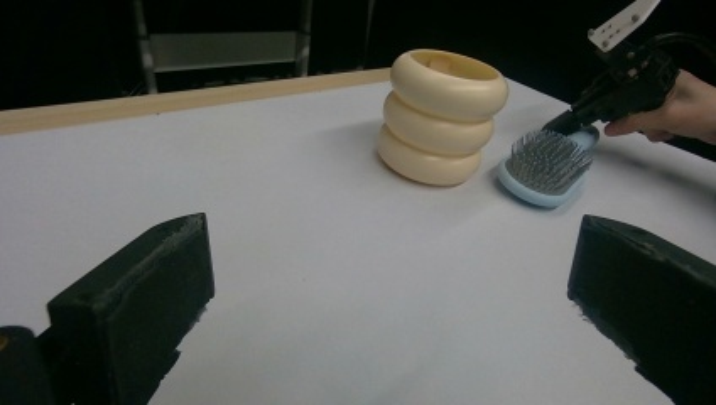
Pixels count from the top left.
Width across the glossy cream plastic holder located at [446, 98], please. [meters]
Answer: 0.095 meters
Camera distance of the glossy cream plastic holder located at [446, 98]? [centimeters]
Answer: 28.5 centimeters
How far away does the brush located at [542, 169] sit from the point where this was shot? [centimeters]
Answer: 33.2 centimeters
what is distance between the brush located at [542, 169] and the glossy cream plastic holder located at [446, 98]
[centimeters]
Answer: 12.1 centimeters
